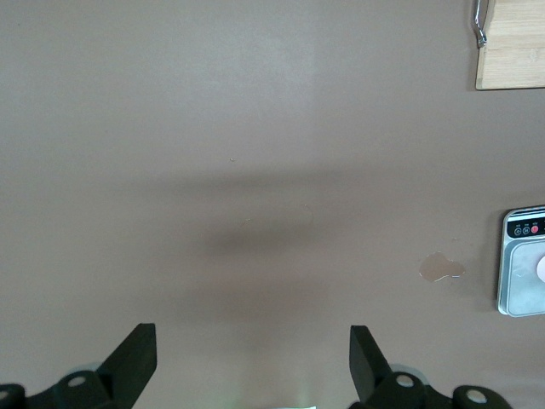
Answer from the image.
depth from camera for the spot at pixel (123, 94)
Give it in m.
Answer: approximately 0.481 m
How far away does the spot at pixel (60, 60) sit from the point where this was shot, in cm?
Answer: approximately 46.4 cm
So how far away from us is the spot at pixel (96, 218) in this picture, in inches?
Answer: approximately 20.9 in
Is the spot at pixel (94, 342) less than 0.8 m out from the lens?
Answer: yes
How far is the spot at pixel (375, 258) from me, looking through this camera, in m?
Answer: approximately 0.579 m
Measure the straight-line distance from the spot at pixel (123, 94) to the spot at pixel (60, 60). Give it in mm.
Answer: approximately 93 mm
